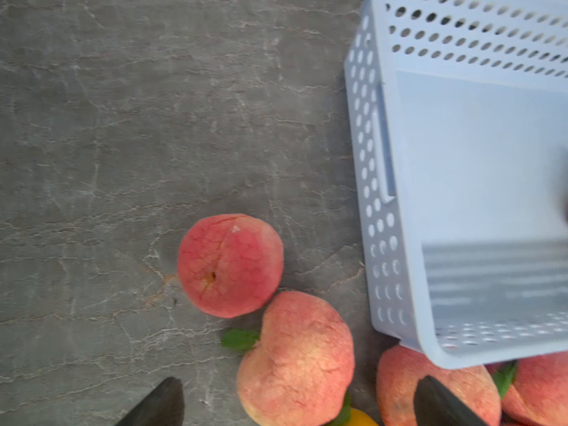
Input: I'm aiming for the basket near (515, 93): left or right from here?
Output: It's right for the basket near (515, 93).
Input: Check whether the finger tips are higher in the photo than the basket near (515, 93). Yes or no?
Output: No.
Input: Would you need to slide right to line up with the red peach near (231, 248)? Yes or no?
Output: No
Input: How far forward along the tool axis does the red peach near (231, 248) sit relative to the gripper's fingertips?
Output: About 7.1 cm.
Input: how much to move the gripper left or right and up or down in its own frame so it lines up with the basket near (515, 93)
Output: The gripper should go 24.3 cm right and 8.2 cm up.
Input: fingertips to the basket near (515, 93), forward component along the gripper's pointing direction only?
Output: Approx. 27.5 cm.
